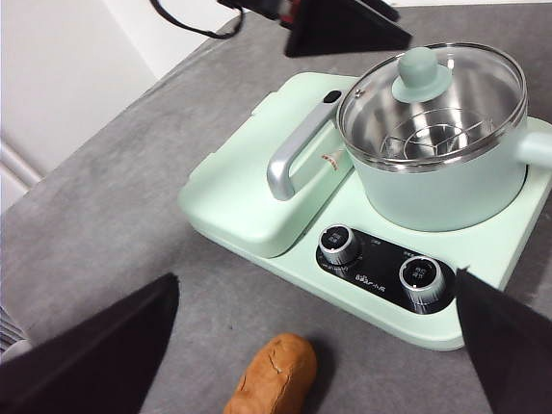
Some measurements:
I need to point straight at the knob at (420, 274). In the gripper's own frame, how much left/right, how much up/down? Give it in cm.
Move 8.2 centimeters right and 12.1 centimeters down.
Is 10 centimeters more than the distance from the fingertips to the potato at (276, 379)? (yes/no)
No
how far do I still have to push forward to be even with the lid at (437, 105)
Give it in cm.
27.1 centimeters or so.
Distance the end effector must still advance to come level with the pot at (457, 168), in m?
Roughly 0.206 meters ahead of the tips.
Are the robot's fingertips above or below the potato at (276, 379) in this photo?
The robot's fingertips appear above the potato at (276, 379) in the photo.
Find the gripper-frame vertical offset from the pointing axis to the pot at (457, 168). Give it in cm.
You'd move 3.8 centimeters down.
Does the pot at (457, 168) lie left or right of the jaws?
Pretty sure it's right.
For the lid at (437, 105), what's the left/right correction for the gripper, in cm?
For the lid at (437, 105): 10.5 centimeters right.
